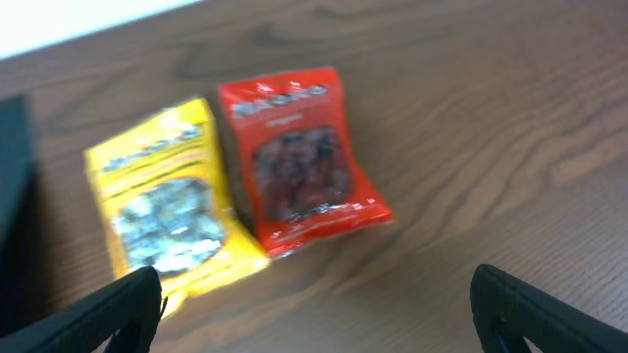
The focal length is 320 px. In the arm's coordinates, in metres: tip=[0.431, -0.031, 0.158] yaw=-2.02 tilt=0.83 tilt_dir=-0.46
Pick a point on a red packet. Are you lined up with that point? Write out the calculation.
Red packet: pixel (317, 201)
Going straight down, the gripper lands at: (310, 303)
Offset right in the image ≈ 0.005 m
Offset up in the image ≈ 0.075 m
Image right, in the arm's axes = (cos(yaw), sin(yaw)) = (cos(-2.02), sin(-2.02)) = (-0.434, -0.901)
Image up, in the arm's axes = (-sin(yaw), cos(yaw)) = (0.901, -0.434)
Move = offset right * image right + offset up * image up = 0.005 * (-0.434, -0.901) + 0.075 * (0.901, -0.434) = (0.065, -0.037) m
Goal = tip + move = (0.431, -0.031) + (0.065, -0.037) = (0.496, -0.068) m
Distance to move = sqrt(0.065^2 + (-0.037)^2) = 0.075 m
Lined up (within 0.02 m)? 0.075 >= 0.02, so no
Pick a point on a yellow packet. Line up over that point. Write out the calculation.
Yellow packet: pixel (155, 173)
Going straight down, the gripper lands at: (310, 303)
Offset right in the image ≈ -0.127 m
Offset up in the image ≈ 0.098 m
Image right, in the arm's axes = (cos(yaw), sin(yaw)) = (cos(-2.02), sin(-2.02)) = (-0.434, -0.901)
Image up, in the arm's axes = (-sin(yaw), cos(yaw)) = (0.901, -0.434)
Move = offset right * image right + offset up * image up = -0.127 * (-0.434, -0.901) + 0.098 * (0.901, -0.434) = (0.143, 0.072) m
Goal = tip + move = (0.431, -0.031) + (0.143, 0.072) = (0.574, 0.041) m
Distance to move = sqrt(0.143^2 + 0.072^2) = 0.160 m
Lined up to begin with (within 0.02 m)? 0.160 >= 0.02, so no
